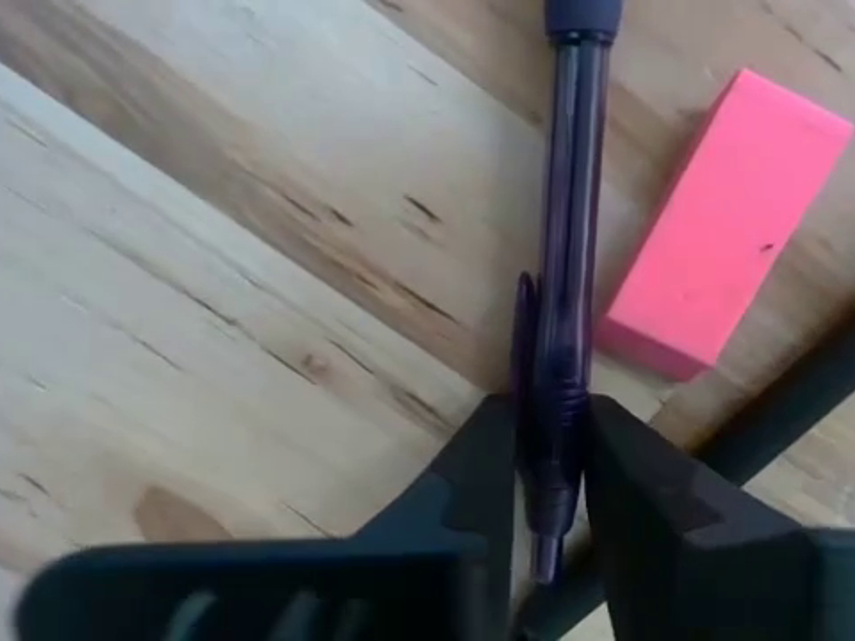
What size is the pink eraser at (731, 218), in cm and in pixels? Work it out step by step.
Actual size ≈ 4.4 cm
Opposite edges: (652, 367), (797, 95)
Size in the image = √((797 - 652)² + (367 - 95)²) = 308 px
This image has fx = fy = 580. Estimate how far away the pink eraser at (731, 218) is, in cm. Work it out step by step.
Distance = focal length · actual size / size in the image = 580 · 4.4 / 308 = 8.3 cm
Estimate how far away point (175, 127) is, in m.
0.087
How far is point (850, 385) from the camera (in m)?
0.092
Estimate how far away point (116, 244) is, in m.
0.091
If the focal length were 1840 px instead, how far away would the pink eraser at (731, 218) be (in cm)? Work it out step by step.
Distance = focal length · actual size / size in the image = 1840 · 4.4 / 308 = 26.3 cm
